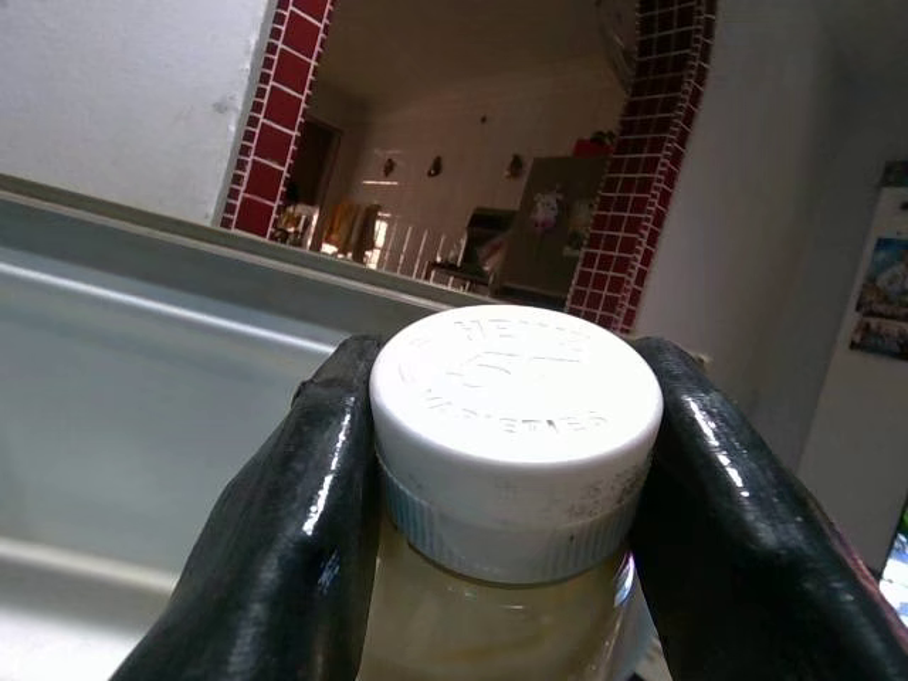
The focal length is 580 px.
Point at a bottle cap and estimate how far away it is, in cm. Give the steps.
Location: (515, 412)
Opposite edges: (373, 416), (645, 470)
Span in pixels = √((645 − 373)² + (470 − 416)²) = 277 px
Physical span ≈ 3.2 cm
Depth = focal length × physical span ÷ span in pixels = 580 × 3.2 ÷ 277 = 6.7 cm
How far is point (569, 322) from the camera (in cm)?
8.8
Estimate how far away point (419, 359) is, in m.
0.077
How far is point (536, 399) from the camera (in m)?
0.069
